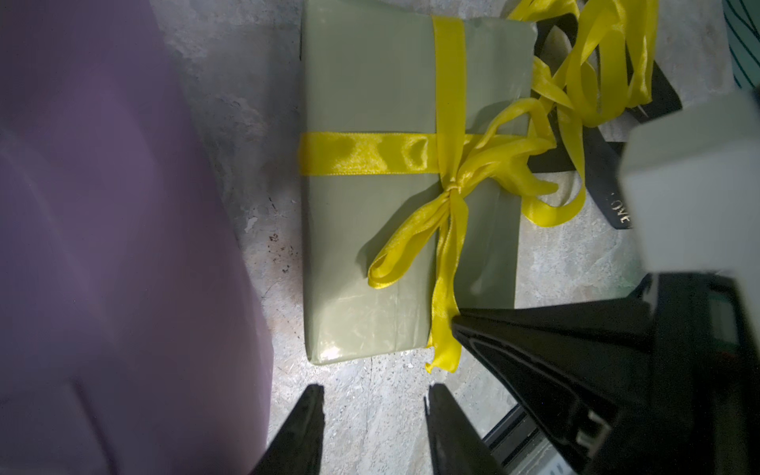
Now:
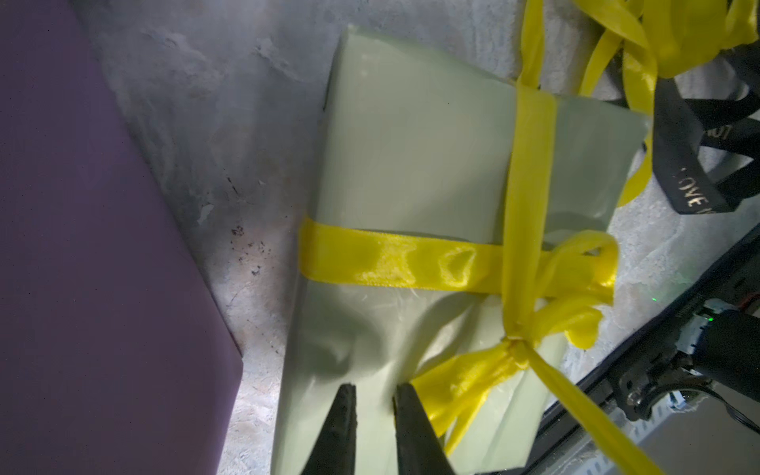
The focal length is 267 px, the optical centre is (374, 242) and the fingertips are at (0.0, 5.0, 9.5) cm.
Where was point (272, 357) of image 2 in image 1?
[294, 341]
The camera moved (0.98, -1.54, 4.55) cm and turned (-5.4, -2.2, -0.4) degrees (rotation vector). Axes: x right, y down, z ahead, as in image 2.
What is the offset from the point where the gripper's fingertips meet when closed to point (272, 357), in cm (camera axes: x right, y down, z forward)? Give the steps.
Same point in image 1: (294, 341)
Lens distortion: small
With the camera's turn undone = (294, 341) rotated by (5.4, 2.2, 0.4) degrees = (307, 312)
Shift in y = 312 - 357 = -45 px
Pixels from centre = 312 - 242 = 70 px
Depth = (focal length * move down - pixels from centre * move ahead) / shift = (267 * (-1.54) - 70 * 4.55) / (-45) = (-411.18 - 318.5) / (-45) = -729.68 / (-45) = 16.2 cm
Right of the camera ≈ -6.2 cm
Down from the camera ≈ 6.5 cm
Offset = (right, down, depth) - fingertips = (-6.2, 6.5, 16.2) - (0.0, 5.0, 9.5) = (-6.2, 1.5, 6.7) cm
Between the fingers? no
